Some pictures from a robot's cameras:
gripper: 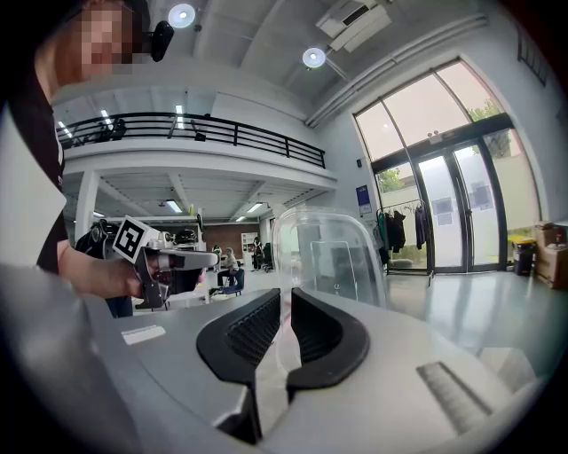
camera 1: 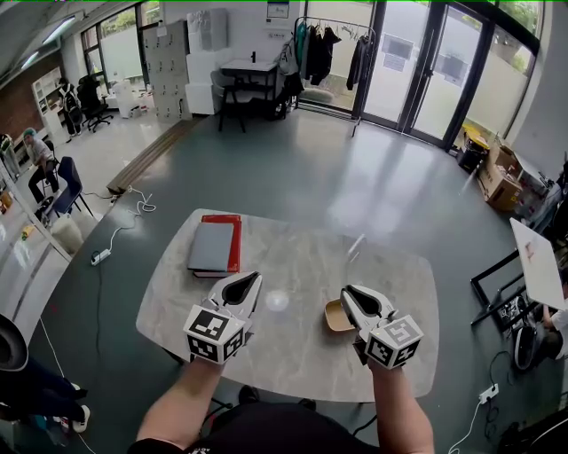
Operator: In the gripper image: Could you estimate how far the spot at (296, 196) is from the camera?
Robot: 4.73 m
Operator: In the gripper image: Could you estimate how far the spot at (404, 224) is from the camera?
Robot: 2.30 m
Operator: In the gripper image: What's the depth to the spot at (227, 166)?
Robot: 2.06 m
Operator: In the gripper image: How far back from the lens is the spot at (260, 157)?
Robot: 2.36 m
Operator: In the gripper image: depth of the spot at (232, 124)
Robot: 2.40 m
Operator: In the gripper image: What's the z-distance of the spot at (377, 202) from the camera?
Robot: 2.68 m
